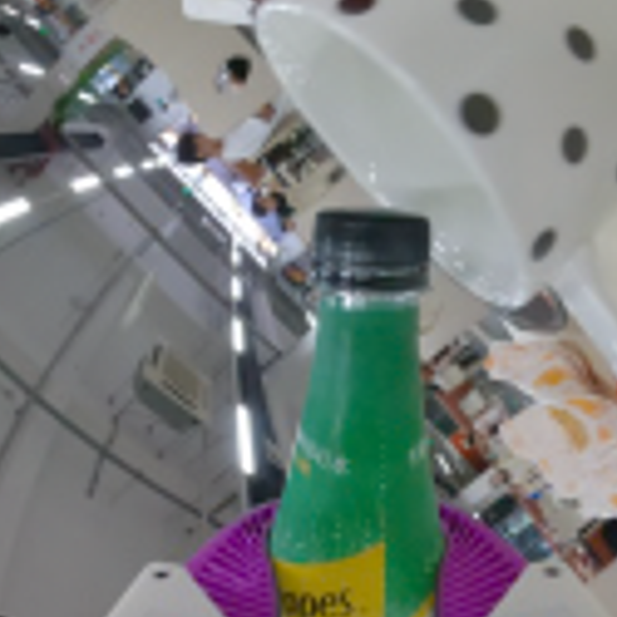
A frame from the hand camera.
Question: How far is point (160, 520) to point (584, 451)? Use meters.
Answer: approx. 4.36 m

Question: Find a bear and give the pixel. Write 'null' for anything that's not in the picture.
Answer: null

Question: I'd like to know the distance between point (56, 417) and point (106, 456). Use meters.
Answer: approx. 0.64 m

Question: Point to the spotted jug, then give the depth in meters. Write 'null' for anything that's not in the picture.
Answer: (505, 96), 0.07 m

